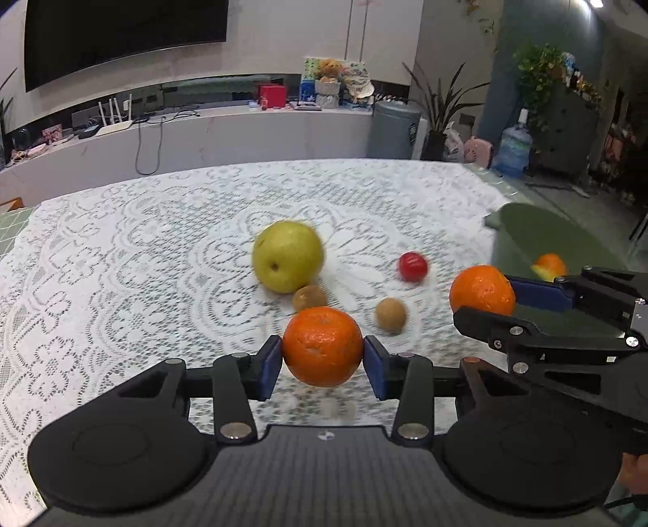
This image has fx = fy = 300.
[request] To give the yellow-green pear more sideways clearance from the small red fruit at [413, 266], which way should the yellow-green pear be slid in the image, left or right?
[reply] left
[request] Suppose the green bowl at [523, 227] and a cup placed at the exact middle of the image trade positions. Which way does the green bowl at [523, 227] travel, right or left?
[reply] left
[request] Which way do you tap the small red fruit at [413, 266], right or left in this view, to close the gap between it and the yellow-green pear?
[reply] left
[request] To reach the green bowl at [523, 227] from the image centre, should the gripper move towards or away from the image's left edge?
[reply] away from
